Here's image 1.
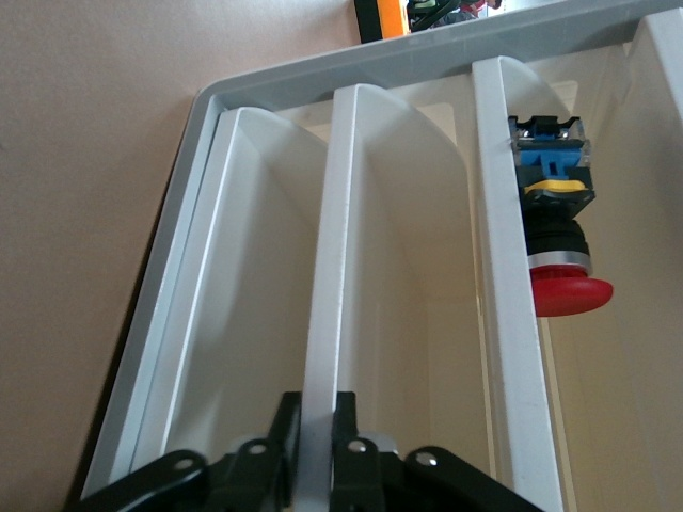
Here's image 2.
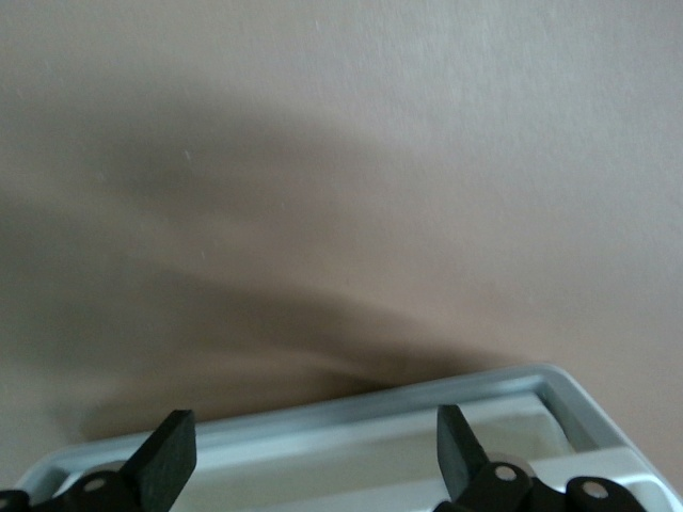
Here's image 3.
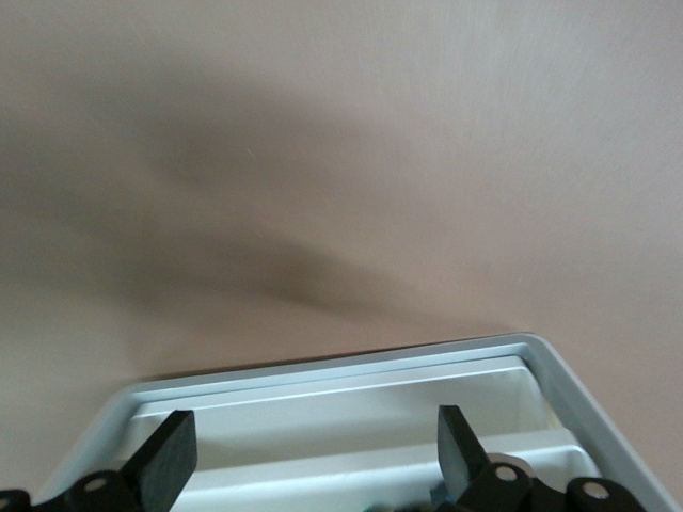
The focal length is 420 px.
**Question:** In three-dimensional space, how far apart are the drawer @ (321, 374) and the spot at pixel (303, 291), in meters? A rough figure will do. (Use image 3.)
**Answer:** 0.05

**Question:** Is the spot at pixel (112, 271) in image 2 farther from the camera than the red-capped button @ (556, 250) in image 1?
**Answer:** Yep

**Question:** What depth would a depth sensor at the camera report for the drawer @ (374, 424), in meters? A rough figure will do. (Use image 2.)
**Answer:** 0.20

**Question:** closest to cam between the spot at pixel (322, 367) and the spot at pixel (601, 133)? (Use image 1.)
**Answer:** spot at pixel (322, 367)

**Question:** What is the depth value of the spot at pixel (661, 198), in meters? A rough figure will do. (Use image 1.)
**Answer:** 0.16

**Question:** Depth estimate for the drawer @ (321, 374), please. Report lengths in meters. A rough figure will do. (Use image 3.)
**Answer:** 0.26

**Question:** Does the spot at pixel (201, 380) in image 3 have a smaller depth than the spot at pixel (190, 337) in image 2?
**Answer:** Nope

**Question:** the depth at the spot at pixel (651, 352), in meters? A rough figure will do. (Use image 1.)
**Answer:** 0.18

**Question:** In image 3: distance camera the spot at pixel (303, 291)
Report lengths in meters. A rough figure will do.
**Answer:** 0.25

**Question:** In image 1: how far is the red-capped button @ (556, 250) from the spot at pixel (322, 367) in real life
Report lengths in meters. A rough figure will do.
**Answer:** 0.10

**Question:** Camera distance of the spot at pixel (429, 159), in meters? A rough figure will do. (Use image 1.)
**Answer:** 0.24

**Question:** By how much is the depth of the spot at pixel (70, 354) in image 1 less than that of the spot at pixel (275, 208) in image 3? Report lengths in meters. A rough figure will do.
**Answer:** 0.08

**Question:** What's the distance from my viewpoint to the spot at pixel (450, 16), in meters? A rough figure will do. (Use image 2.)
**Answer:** 0.15

